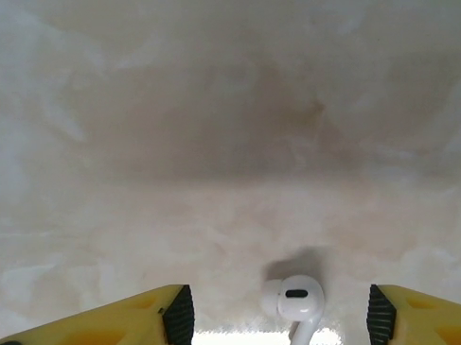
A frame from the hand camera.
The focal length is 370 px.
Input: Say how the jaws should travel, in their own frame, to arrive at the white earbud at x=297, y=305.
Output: 0.005 m to the right, then 0.024 m down, then 0.021 m forward
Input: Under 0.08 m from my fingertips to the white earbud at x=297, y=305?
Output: Yes
